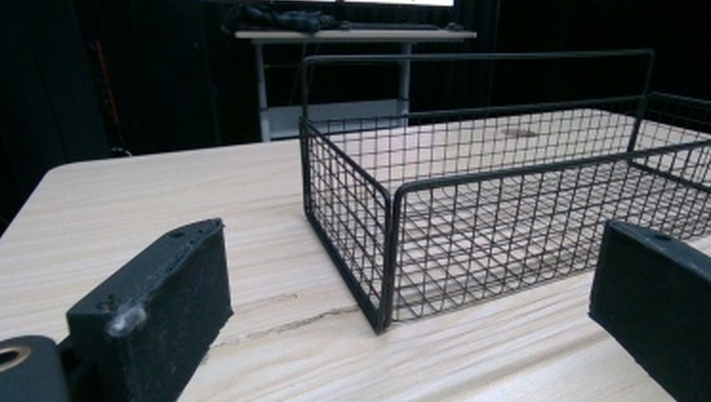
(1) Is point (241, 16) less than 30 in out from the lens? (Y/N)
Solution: N.
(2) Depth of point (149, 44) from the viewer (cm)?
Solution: 154.3
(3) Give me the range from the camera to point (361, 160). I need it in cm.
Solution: 46.1
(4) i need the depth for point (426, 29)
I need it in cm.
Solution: 190.5
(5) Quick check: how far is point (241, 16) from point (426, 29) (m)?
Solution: 0.838
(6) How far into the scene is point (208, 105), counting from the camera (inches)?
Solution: 66.4
